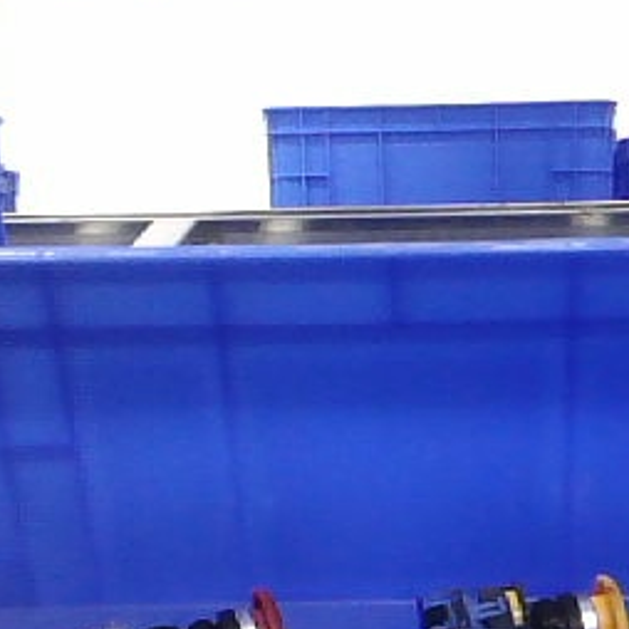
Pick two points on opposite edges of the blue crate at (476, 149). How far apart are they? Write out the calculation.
True size ≈ 42.3 cm
Edge pixels: (272, 157), (613, 150)
Apparent size = sqrt((613 - 272)^2 + (157 - 150)^2) = 341 px
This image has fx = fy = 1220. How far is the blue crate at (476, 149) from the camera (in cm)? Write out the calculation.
Depth = focal length * true size / apparent size = 1220 * 42.3 / 341 = 151.3 cm
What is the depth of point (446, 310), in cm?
47.8
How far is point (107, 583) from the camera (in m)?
0.529
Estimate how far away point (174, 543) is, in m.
0.521
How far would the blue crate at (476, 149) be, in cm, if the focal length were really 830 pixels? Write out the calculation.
Depth = focal length * true size / apparent size = 830 * 42.3 / 341 = 103.0 cm
